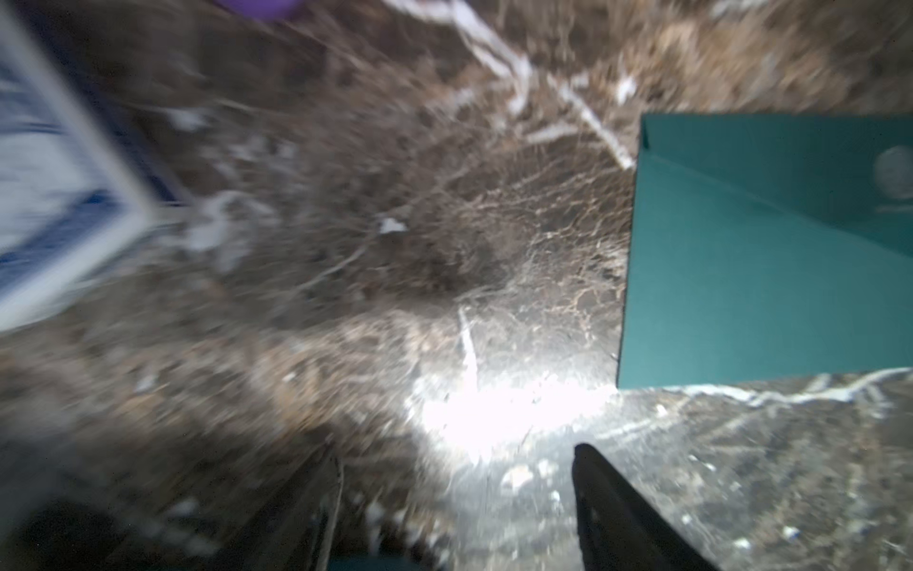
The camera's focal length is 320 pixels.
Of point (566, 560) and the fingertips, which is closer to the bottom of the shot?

point (566, 560)

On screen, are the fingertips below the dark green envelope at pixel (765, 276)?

yes

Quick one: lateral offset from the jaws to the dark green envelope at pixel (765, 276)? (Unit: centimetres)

right by 14.1cm

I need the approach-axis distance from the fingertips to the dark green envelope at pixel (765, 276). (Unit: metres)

0.064m

